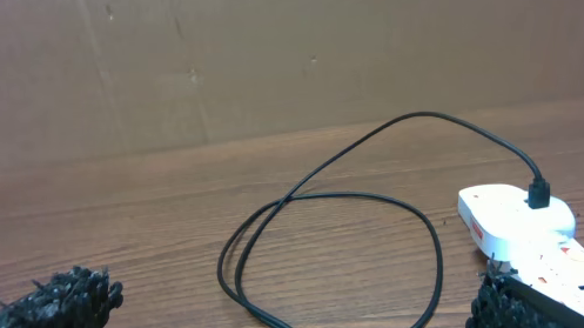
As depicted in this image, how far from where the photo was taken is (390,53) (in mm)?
576

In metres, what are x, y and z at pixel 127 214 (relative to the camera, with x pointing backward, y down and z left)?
(-0.490, 0.064, 0.210)

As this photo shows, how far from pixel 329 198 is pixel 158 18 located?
37.4cm

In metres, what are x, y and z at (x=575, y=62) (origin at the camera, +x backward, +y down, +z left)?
(-0.574, -0.156, -0.437)

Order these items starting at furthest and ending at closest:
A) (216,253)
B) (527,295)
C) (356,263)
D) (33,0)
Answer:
(33,0), (216,253), (356,263), (527,295)

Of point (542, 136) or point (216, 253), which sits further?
point (542, 136)

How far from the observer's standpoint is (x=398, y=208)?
413 millimetres

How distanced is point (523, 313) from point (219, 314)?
0.945 feet

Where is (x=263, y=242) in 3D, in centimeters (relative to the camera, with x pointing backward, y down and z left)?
(-40.0, 8.1, 2.9)

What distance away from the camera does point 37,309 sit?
2.80 inches

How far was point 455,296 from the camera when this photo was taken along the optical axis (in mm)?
303

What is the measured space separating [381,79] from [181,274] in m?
0.409

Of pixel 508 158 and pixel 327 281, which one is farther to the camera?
pixel 508 158

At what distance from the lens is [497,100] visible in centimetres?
60.5

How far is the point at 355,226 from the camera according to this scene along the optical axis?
0.400 m

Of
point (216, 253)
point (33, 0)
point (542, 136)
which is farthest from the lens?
point (33, 0)

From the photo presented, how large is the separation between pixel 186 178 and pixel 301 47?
0.260 meters

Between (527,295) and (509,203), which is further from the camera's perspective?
(509,203)

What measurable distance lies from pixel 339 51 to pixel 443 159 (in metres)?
0.225

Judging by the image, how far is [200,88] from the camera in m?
0.612

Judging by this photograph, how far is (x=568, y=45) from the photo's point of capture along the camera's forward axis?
0.562 metres

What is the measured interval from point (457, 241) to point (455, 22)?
13.89 inches

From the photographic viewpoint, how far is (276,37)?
57.1 centimetres
